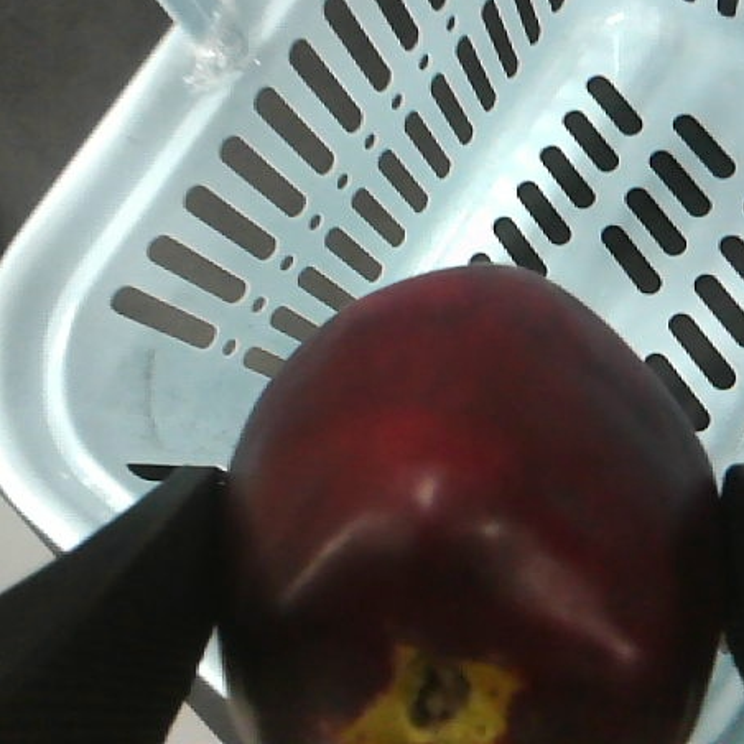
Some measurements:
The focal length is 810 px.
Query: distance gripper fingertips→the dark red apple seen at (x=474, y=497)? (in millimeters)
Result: 31 millimeters
